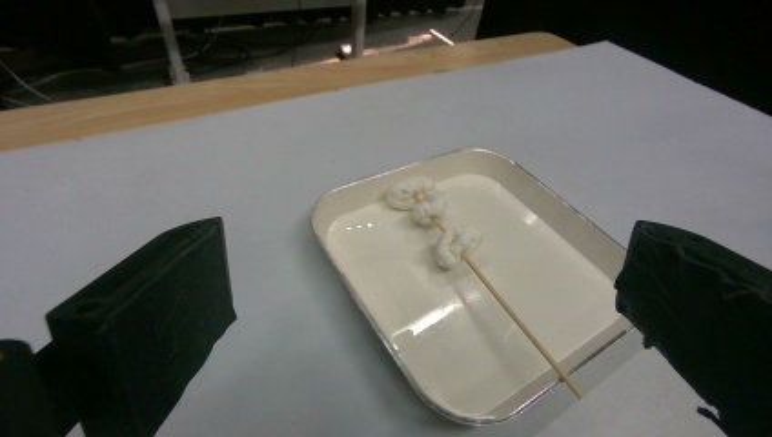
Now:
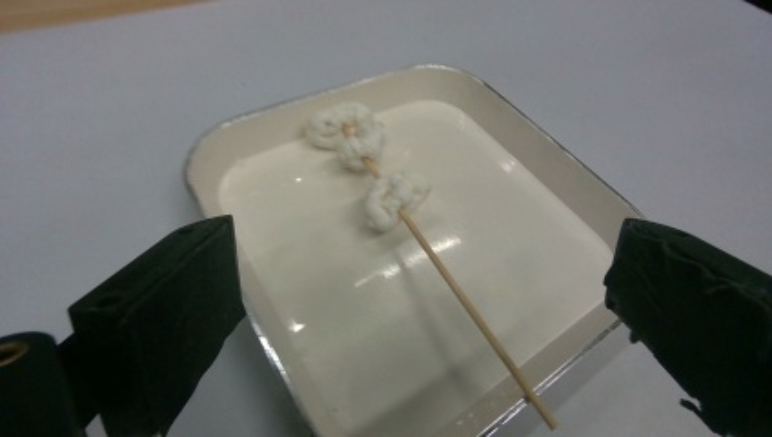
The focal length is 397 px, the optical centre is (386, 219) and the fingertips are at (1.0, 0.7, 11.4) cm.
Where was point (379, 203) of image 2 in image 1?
[447, 247]
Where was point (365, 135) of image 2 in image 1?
[433, 200]
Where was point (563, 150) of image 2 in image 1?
[577, 212]
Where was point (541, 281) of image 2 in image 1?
[566, 306]
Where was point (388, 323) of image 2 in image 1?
[458, 332]
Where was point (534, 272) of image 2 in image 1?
[561, 300]
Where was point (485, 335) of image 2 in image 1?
[530, 340]
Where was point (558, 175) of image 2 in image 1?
[573, 231]
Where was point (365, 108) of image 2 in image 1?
[429, 180]
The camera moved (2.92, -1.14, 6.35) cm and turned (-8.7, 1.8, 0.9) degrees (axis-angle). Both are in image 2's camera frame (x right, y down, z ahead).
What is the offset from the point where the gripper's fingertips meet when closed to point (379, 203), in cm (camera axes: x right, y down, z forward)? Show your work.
Match in image 1: (447, 247)
Lens distortion: small
With the camera's turn undone = (447, 247) rotated by (8.7, -1.8, -0.9) degrees = (434, 186)
Parallax in x = 434 - 379 = 55 px
Pixels from centre = 434 - 386 = 48 px
Depth = (focal length * move right - pixels from centre * move ahead) / parallax = (397 * 2.92 - 48 * 6.35) / 55 = (1159.24 - 304.8) / 55 = 854.44 / 55 = 15.5 cm
Right of the camera = (x - centre x) * depth / focal length = (379 - 386) * 15.5 / 397 = -0.3 cm
Down from the camera = (y - centre y) * depth / focal length = (203 - 219) * 15.5 / 397 = -0.6 cm
Offset = (right, down, depth) - fingertips = (-0.3, -0.6, 15.5) - (1.0, 0.7, 11.4) = (-1.3, -1.3, 4.1) cm
Between the fingers? no
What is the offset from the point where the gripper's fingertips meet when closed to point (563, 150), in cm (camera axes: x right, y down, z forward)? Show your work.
Match in image 1: (577, 212)
Lens distortion: small
With the camera's turn undone = (577, 212) rotated by (8.7, -1.8, -0.9) degrees = (564, 149)
Parallax in x = 564 - 563 = 1 px, too small to triangulate
Estimated depth ~ 18.0 cm
Right of the camera = (x - centre x) * depth / focal length = (563 - 386) * 18.0 / 397 = 8.0 cm
Down from the camera = (y - centre y) * depth / focal length = (150 - 219) * 18.0 / 397 = -3.1 cm
Offset = (right, down, depth) - fingertips = (8.0, -3.1, 18.0) - (1.0, 0.7, 11.4) = (7.0, -3.8, 6.6) cm
Between the fingers? no
